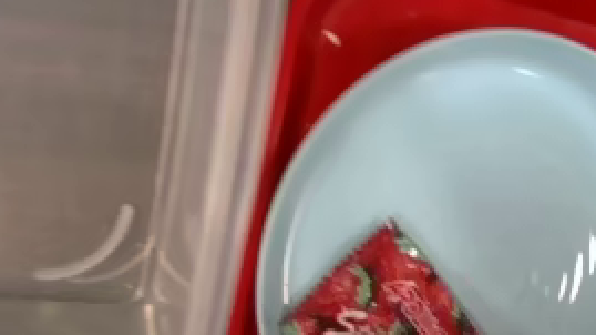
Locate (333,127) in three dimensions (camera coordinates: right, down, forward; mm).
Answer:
(12, -13, 243)

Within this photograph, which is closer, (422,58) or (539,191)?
(422,58)

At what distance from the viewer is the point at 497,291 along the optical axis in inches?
11.02

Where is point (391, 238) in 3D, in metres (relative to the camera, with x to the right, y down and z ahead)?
(0.035, 0.027, 0.266)

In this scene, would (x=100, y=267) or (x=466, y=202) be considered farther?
(x=466, y=202)

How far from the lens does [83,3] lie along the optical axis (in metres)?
0.24

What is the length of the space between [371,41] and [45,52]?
10.9cm

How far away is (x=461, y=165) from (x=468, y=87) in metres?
0.03

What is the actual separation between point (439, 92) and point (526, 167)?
47 mm

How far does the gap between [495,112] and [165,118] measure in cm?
12.3

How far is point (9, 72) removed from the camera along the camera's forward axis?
0.24 m

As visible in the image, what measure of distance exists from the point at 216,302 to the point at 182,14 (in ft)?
0.40

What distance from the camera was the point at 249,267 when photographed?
0.829ft

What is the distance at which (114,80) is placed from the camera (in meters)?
0.25

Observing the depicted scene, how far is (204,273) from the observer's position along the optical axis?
0.515 feet

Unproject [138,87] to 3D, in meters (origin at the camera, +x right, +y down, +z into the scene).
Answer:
(-0.052, -0.026, 0.248)

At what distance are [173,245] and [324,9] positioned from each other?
9.6cm

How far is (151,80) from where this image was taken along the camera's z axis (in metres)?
0.25

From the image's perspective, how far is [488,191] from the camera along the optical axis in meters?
0.28

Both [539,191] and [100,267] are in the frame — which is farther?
[539,191]

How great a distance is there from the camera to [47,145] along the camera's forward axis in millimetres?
244
